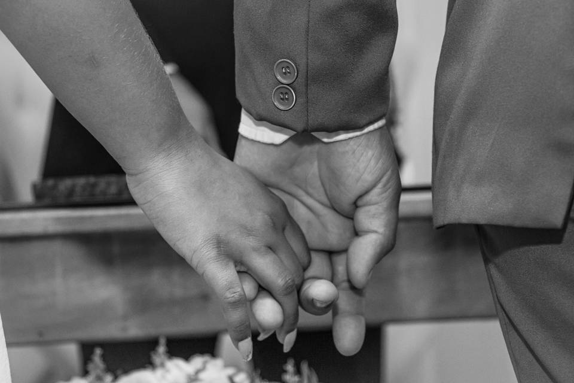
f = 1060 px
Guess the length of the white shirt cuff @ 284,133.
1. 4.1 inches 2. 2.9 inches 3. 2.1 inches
1
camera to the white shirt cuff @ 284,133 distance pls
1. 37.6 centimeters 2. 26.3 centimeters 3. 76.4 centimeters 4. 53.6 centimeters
3
